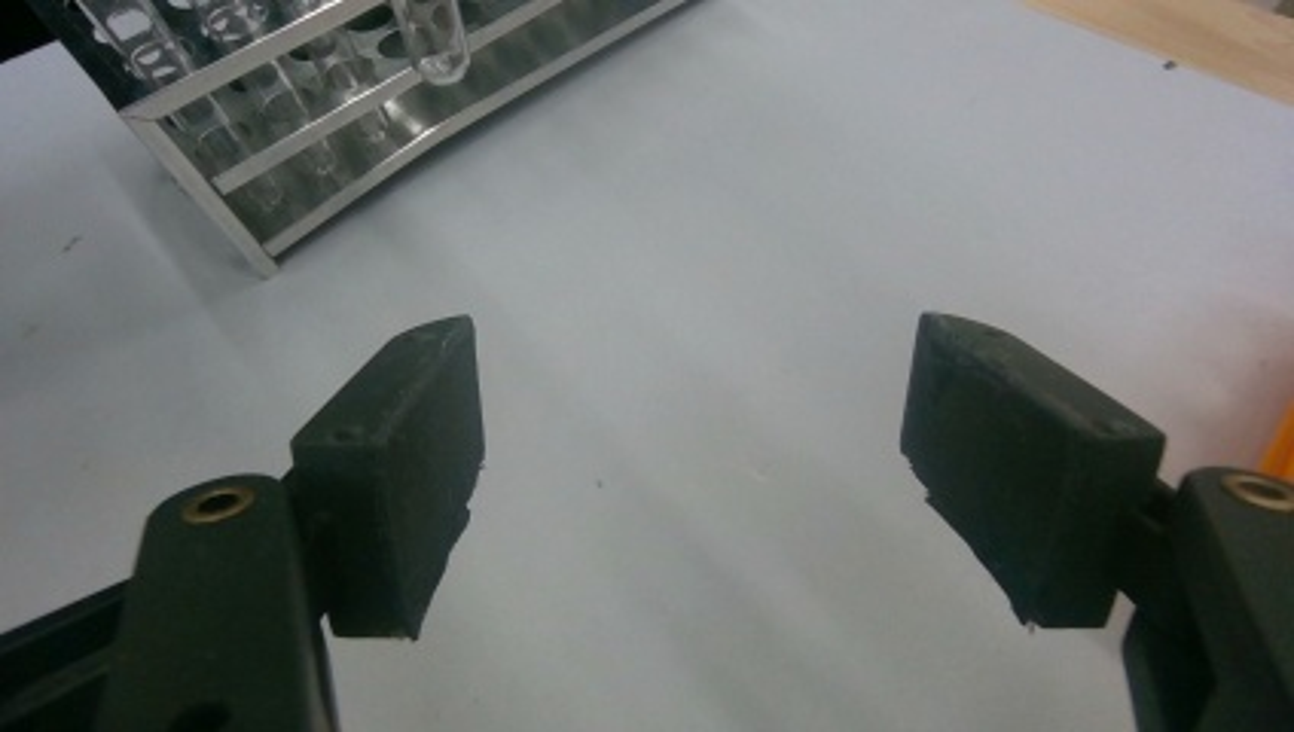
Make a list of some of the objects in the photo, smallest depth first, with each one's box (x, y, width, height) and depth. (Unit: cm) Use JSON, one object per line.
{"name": "orange plastic object", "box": [1260, 403, 34, 79], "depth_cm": 17.1}
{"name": "metal test tube rack", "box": [34, 0, 656, 278], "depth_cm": 22.7}

